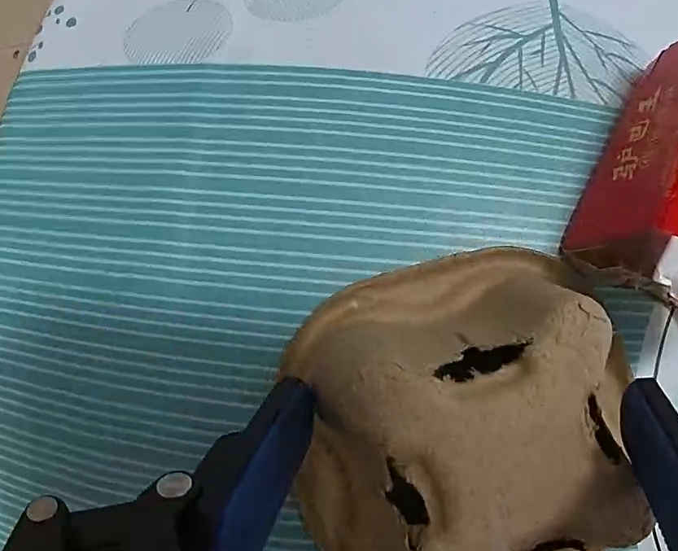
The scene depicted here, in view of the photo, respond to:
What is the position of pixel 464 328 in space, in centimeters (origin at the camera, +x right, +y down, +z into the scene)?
(2.8, 1.2, 10.9)

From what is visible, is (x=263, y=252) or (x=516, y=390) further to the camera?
(x=263, y=252)

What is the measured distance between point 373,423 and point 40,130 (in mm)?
148

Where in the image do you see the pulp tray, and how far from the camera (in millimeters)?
(471, 439), 90 millimeters

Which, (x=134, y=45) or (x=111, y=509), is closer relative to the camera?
(x=111, y=509)

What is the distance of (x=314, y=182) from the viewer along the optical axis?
5.54 inches

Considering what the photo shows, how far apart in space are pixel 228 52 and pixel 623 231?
0.130 meters

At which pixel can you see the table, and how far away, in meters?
(317, 162), 0.142 meters

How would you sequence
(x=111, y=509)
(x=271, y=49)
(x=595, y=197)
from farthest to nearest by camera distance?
1. (x=271, y=49)
2. (x=595, y=197)
3. (x=111, y=509)

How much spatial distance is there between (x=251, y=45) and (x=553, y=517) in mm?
157

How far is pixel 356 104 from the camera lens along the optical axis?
14.5cm

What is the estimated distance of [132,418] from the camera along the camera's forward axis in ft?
0.433

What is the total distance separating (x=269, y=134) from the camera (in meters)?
0.144

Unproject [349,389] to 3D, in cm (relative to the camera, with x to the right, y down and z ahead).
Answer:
(0.2, 2.4, 10.5)

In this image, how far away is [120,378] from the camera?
134 mm

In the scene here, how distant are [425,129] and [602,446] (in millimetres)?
100

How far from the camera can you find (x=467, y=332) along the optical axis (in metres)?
0.108

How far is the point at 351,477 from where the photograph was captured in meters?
0.106

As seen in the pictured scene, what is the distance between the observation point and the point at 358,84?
0.146 m
